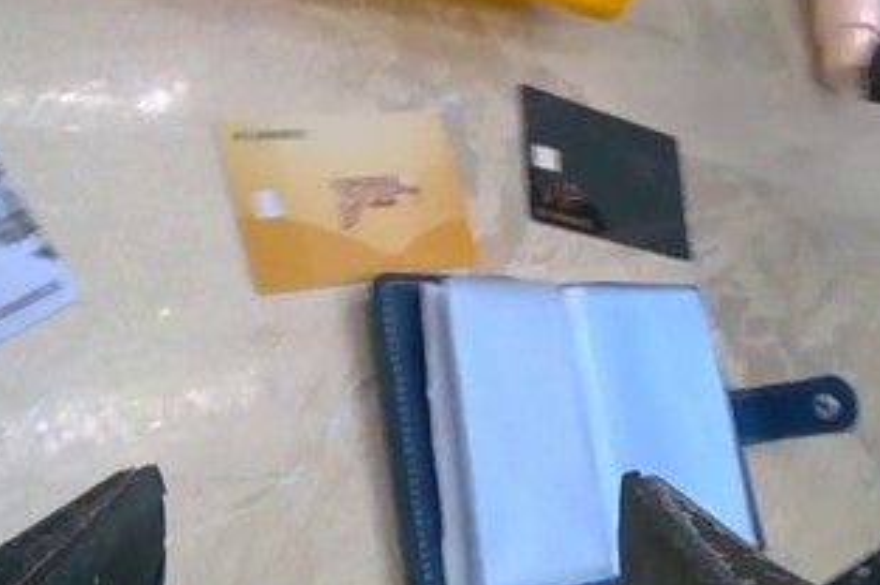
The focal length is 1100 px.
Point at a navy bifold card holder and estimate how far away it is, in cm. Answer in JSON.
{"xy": [819, 403], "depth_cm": 39.5}
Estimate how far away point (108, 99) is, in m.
0.294
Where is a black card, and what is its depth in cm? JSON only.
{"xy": [603, 175], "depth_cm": 40.9}
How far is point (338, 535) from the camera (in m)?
0.301
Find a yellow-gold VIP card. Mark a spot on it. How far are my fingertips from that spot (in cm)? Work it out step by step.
Where the fingertips would meet: at (387, 494), depth ≈ 14.8 cm
Yellow-gold VIP card: at (347, 198), depth ≈ 33.3 cm
Forward = object depth − fingertip depth = 33.3 − 14.8 = 18.5 cm
Right of the fingertips ≈ -2.2 cm
Down from the fingertips ≈ -5.9 cm
Total distance = √(forward² + right² + down²) = √(18.5² + (-2.2)² + (-5.9)²) = 19.5 cm
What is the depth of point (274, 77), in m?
0.329
